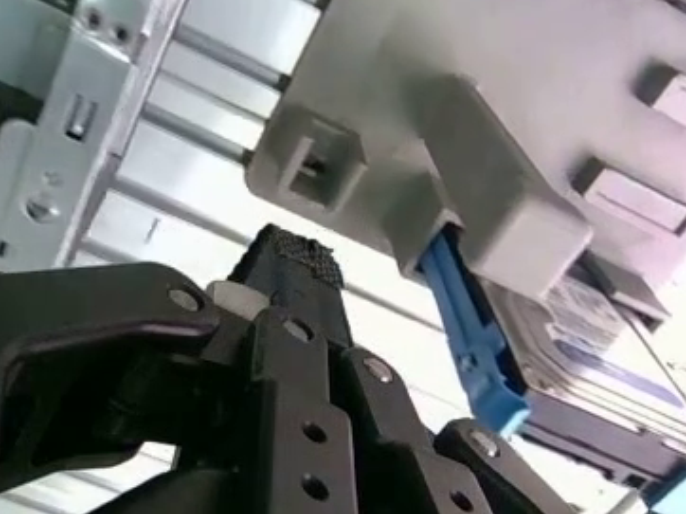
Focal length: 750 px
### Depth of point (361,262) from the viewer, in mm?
397

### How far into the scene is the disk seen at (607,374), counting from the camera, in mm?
282

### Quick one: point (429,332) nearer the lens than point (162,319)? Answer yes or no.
no

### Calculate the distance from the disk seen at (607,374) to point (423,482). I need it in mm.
203

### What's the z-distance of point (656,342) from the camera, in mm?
437

